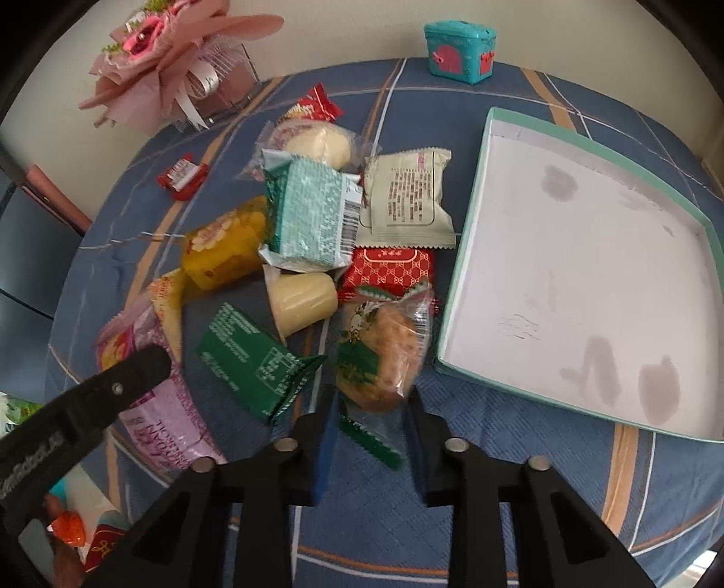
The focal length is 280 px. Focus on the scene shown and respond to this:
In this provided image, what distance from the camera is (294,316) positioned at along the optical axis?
143 millimetres

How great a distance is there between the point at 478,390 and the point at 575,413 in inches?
2.56

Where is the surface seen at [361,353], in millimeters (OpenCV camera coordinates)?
(-2, 14, 113)

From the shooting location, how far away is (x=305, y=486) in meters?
0.065

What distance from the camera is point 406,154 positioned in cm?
17.0

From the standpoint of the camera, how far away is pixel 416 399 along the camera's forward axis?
10.7cm

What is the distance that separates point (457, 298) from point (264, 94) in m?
0.467

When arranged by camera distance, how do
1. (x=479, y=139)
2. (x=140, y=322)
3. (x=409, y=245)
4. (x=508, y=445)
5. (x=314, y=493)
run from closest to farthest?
(x=314, y=493), (x=140, y=322), (x=508, y=445), (x=409, y=245), (x=479, y=139)

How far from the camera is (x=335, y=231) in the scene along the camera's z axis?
0.150 metres

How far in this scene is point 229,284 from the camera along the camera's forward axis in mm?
192

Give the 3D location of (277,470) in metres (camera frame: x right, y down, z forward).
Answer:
(-0.024, 0.041, 0.065)

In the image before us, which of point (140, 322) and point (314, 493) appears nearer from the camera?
point (314, 493)

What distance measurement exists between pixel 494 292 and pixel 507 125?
168mm

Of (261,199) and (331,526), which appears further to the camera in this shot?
(261,199)

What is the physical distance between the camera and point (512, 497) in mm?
61

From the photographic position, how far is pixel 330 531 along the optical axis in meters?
0.123

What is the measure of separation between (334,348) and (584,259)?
18.0 cm
